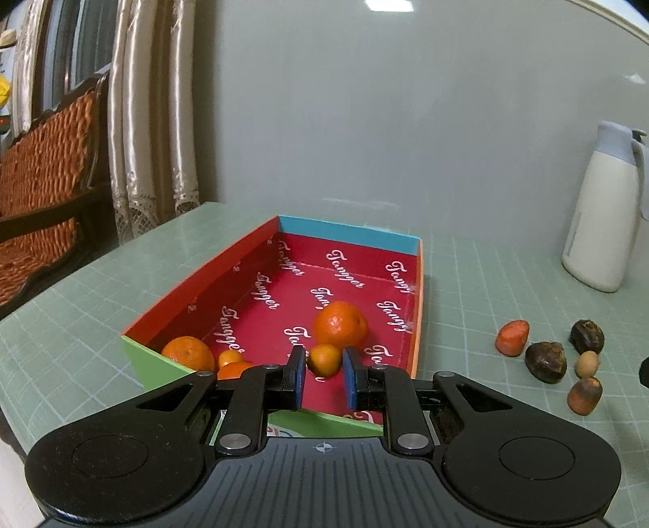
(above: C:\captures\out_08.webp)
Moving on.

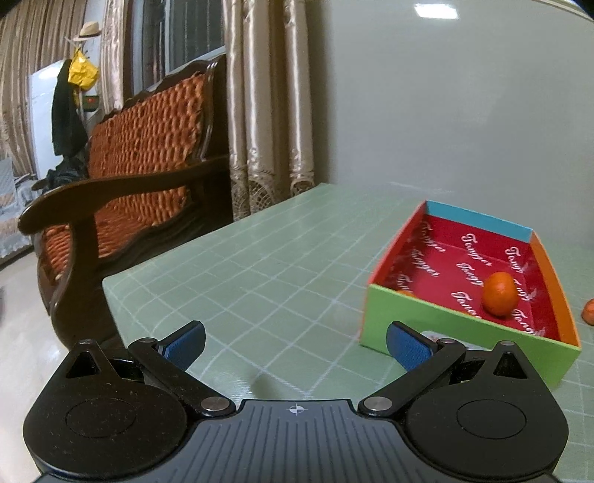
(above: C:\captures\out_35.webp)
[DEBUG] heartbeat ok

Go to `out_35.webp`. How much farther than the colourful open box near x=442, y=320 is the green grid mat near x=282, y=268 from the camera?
roughly 16.2 cm
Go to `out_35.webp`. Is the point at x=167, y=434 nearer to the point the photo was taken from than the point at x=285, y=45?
yep
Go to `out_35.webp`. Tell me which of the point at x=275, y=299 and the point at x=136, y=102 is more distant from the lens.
the point at x=136, y=102
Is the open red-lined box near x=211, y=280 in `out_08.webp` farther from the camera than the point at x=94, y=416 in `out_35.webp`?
yep
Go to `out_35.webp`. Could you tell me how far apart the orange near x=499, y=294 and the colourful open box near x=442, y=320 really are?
roughly 10.8 cm
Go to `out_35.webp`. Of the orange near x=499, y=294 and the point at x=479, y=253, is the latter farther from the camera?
yep
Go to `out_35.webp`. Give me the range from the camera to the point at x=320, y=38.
roughly 56.3 cm
